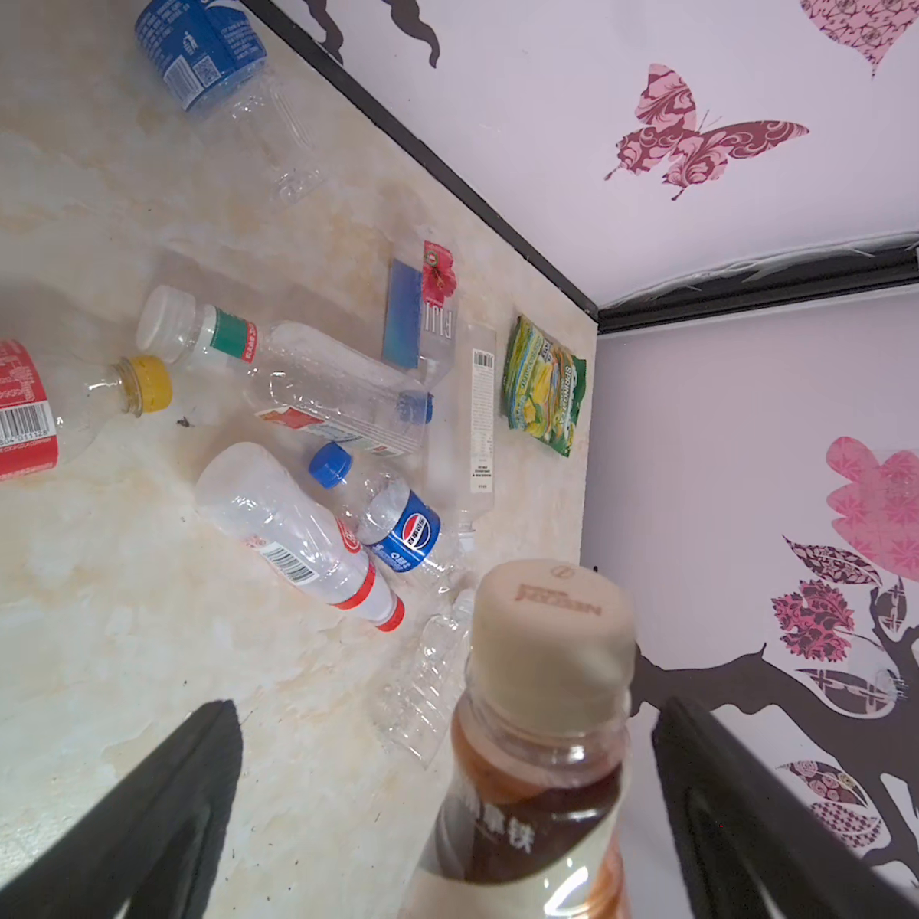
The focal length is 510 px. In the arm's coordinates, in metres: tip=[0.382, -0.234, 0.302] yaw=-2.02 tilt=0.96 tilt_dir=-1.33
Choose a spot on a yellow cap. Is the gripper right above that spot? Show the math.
Yellow cap: at (153, 381)
Where the gripper would land: (51, 567)
Gap right in the image ≈ 0.032 m
Gap up in the image ≈ 0.097 m
Image right, in the arm's axes = (cos(yaw), sin(yaw)) = (cos(-2.02), sin(-2.02)) = (-0.434, -0.901)
Image up, in the arm's axes = (-sin(yaw), cos(yaw)) = (0.901, -0.434)
Move = gap right · image right + gap up · image up = 0.032 · (-0.434, -0.901) + 0.097 · (0.901, -0.434) = (0.074, -0.071) m
Goal = tip + move = (0.382, -0.234) + (0.074, -0.071) = (0.456, -0.305) m
Distance to move = √(0.074² + (-0.071)²) = 0.103 m
Lined up (within 0.02 m)? 0.103 ≥ 0.02, so no
